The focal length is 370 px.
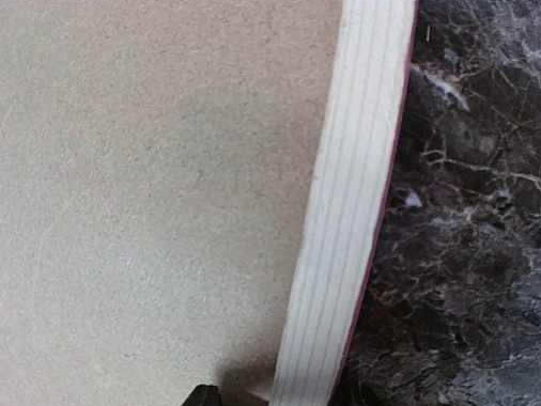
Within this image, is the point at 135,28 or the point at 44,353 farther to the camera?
the point at 44,353

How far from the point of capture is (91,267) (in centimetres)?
11.2

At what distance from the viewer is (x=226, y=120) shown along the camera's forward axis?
0.092 meters

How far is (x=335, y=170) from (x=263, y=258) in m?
0.029

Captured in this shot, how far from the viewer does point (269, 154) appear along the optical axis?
3.52 inches

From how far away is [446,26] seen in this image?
7.4 cm

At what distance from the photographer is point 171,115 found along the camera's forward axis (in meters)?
0.097

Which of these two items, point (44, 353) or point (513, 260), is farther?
point (44, 353)

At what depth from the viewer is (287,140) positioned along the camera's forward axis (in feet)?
0.288

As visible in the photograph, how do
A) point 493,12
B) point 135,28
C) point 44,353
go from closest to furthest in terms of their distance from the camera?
point 493,12 < point 135,28 < point 44,353

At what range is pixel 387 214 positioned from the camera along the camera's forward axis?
85mm

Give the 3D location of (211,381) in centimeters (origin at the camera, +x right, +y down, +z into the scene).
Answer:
(-1.8, 5.5, 10.2)

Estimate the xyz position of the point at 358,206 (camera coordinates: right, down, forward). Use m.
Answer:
(0.019, 0.001, 0.079)

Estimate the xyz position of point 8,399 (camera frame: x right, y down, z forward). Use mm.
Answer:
(-156, 113, 156)

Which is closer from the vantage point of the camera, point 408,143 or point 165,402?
point 408,143

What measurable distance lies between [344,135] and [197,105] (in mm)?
40

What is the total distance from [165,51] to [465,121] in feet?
0.267

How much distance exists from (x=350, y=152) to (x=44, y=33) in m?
0.121

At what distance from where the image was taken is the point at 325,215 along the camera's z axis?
0.269 ft

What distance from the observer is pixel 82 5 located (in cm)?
10.3

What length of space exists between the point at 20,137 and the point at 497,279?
0.165 meters

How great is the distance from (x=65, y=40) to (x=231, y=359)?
12.0 centimetres

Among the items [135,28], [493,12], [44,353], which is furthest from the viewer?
[44,353]
